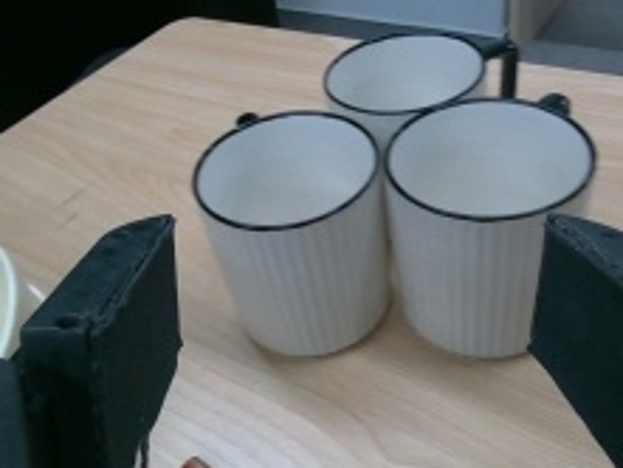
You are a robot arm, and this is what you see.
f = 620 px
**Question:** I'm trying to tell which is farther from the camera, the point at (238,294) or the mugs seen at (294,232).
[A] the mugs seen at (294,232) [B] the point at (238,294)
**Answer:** B

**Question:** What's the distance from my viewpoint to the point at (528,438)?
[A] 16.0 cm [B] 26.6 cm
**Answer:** B

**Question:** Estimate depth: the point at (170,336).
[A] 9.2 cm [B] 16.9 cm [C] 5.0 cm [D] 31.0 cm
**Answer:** A

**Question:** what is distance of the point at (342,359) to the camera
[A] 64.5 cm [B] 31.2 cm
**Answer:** B

